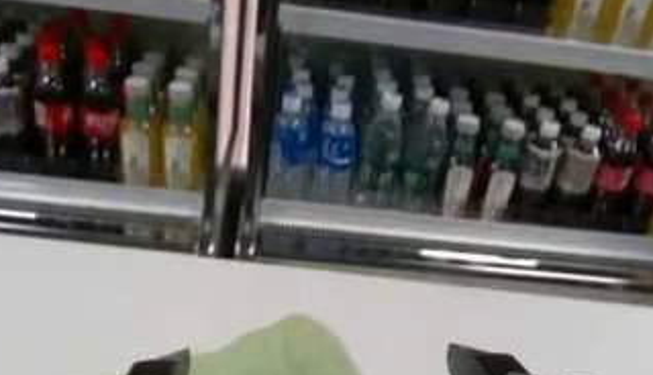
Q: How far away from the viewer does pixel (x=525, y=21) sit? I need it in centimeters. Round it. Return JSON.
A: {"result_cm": 111}
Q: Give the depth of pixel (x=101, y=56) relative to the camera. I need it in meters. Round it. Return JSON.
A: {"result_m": 1.11}
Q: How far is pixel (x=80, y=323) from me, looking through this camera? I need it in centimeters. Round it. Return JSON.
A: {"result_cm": 27}
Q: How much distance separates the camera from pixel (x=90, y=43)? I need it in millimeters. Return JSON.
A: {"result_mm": 1149}
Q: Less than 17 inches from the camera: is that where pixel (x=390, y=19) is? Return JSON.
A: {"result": false}
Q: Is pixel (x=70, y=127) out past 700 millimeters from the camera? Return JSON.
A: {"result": true}
